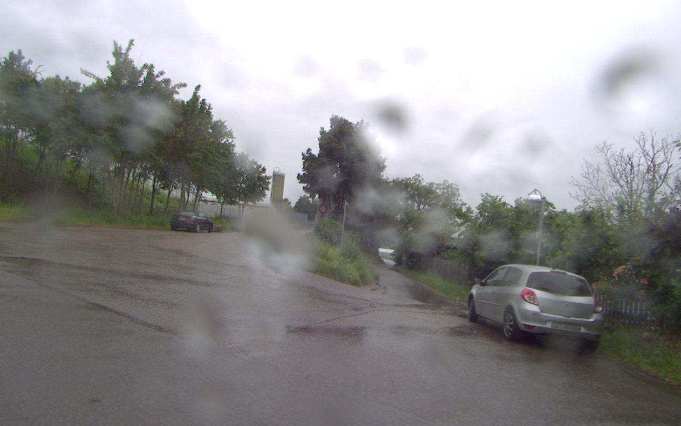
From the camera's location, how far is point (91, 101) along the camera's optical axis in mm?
25769

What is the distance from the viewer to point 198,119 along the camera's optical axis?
3782cm

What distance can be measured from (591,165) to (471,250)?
39.7 ft

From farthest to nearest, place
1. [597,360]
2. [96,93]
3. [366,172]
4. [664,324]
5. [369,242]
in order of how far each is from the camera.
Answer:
[369,242] > [366,172] > [96,93] > [664,324] > [597,360]

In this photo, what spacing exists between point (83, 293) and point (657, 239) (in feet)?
33.5

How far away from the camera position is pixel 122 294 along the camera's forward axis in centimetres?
807

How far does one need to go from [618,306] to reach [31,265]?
42.4 feet

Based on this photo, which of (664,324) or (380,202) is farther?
(380,202)

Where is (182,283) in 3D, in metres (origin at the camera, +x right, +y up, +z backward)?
(-3.48, -1.50, -10.09)

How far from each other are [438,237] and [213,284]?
19.8m

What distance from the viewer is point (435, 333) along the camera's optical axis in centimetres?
838

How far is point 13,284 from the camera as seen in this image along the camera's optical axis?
7.67m

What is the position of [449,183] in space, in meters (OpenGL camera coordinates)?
(15.67, 3.94, -66.02)

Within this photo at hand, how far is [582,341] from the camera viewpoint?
8.73 meters

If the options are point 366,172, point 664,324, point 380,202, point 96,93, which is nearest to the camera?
point 664,324

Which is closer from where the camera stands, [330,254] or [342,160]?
[330,254]

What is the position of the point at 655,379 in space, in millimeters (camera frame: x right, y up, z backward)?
(5022, -2543, -7115)

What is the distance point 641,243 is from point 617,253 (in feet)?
5.31

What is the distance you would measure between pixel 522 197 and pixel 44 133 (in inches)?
1009

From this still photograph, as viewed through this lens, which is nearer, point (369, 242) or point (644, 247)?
point (644, 247)

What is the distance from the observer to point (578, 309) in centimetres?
826

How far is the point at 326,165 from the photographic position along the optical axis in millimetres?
37514

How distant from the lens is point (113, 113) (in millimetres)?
26706
